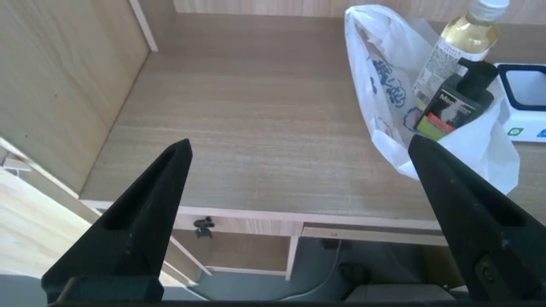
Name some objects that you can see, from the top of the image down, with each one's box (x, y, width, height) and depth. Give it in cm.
1. clear plastic bottle: [414, 0, 96, 111], 35.1 cm
2. white plastic bag: [345, 5, 175, 189], 48.4 cm
3. white plastic box: [497, 63, 49, 79], 38.8 cm

